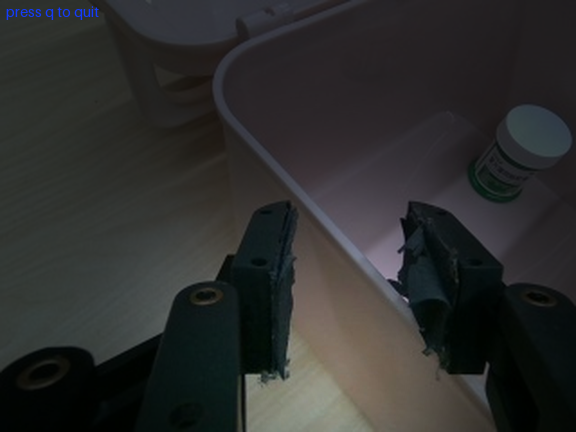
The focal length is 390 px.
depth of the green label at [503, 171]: 24 centimetres
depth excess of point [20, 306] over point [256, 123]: 5 centimetres
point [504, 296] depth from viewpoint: 7 centimetres
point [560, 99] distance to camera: 23 centimetres
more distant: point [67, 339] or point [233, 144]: point [67, 339]
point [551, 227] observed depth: 25 centimetres
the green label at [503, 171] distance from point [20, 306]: 28 centimetres
